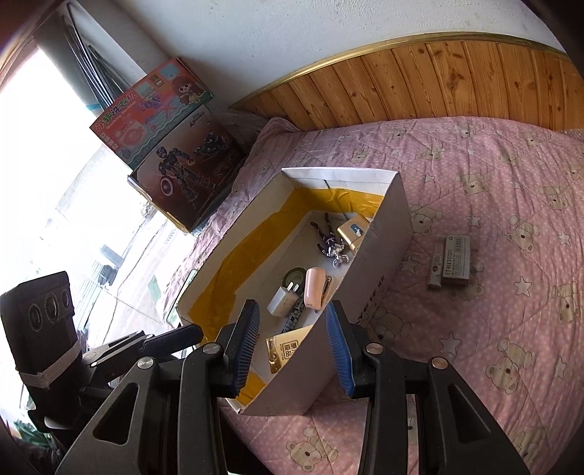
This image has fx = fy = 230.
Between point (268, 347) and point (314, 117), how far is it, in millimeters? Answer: Looks like 715 mm.
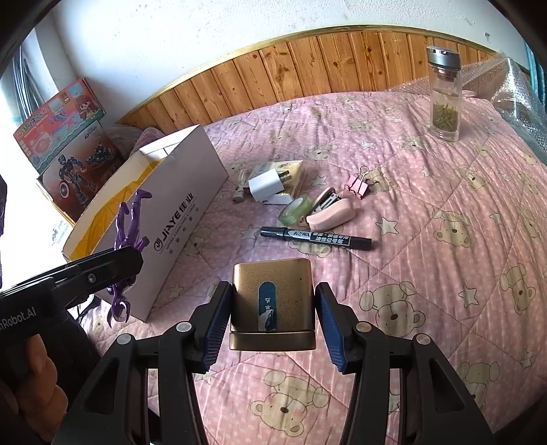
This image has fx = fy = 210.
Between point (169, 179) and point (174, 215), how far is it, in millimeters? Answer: Looks like 54 mm.
